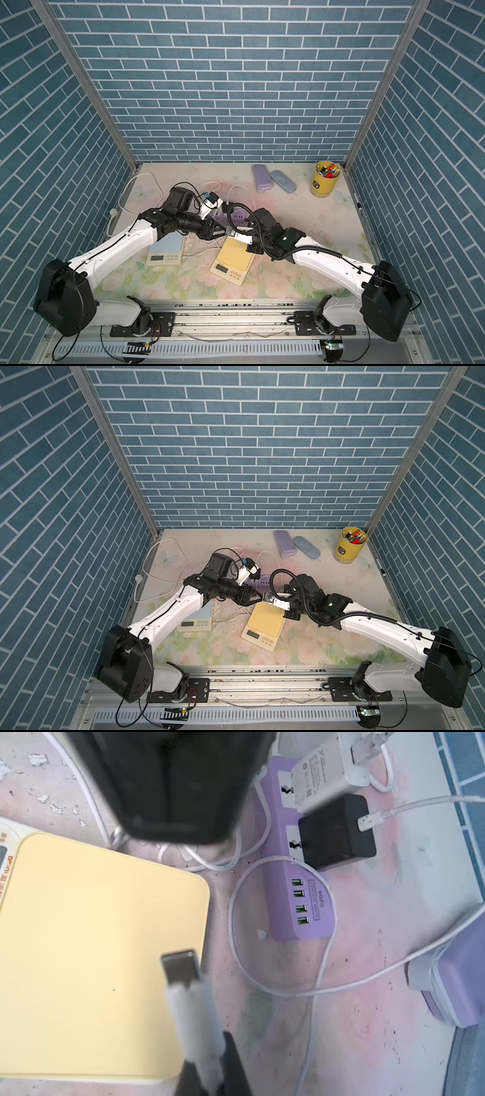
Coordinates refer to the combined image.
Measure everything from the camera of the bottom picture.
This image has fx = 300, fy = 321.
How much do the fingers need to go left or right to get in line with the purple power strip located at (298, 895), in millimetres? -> Best guess: 83 mm right.
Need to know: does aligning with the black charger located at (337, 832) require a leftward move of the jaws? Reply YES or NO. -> NO
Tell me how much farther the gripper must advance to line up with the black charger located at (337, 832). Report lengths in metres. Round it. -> About 0.16 m.
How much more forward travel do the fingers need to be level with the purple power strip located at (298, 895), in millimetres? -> Looks like 168 mm.
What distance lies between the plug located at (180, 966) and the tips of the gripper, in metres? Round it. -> Around 0.03 m, I'd say.
